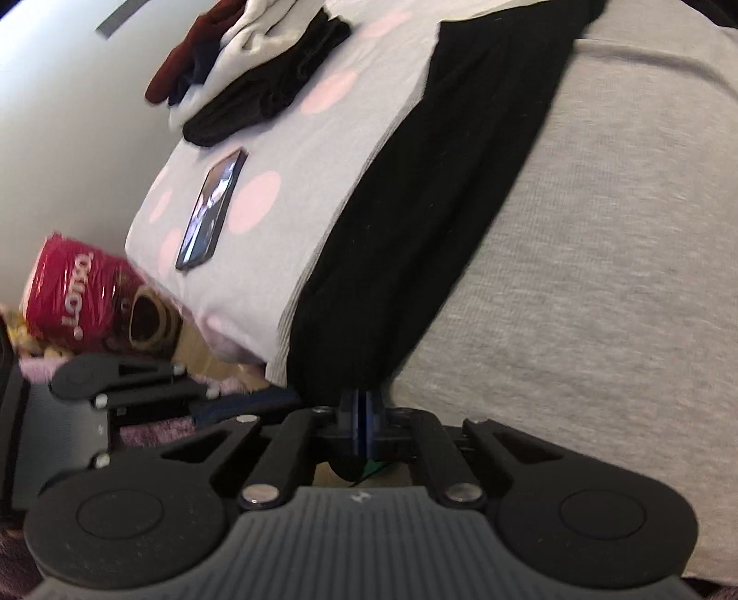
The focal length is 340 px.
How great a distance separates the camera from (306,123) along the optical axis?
1.073ft

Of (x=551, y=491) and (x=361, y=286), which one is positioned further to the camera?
(x=361, y=286)

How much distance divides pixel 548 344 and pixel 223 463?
5.29 inches

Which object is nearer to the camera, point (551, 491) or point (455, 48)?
point (551, 491)

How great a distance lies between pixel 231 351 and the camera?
30.2 centimetres

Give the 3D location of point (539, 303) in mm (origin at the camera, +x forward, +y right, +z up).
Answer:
(145, 81, 4)

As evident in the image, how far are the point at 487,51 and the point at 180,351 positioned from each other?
1318 mm

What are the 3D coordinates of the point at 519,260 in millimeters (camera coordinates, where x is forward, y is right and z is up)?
(158, 76, 25)

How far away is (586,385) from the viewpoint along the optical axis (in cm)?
12.2

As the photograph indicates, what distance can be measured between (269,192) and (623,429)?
12.77 inches

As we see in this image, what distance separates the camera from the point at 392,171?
8.66 inches

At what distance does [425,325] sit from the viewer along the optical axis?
0.17 metres

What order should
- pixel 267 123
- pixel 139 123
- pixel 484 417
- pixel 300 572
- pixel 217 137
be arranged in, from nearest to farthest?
pixel 300 572, pixel 484 417, pixel 267 123, pixel 217 137, pixel 139 123

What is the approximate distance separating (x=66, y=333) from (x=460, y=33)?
1413mm

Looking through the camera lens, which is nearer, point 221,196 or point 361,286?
point 361,286

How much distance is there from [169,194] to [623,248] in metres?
0.63

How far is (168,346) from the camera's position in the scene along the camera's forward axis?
118.8cm

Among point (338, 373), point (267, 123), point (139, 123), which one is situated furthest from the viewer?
point (139, 123)

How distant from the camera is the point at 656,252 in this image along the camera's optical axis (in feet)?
0.39

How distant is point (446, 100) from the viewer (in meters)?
0.21

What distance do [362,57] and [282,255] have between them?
0.888ft

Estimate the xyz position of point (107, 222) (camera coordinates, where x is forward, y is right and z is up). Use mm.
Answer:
(1165, -1114, 383)

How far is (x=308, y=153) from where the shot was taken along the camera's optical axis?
29.8cm
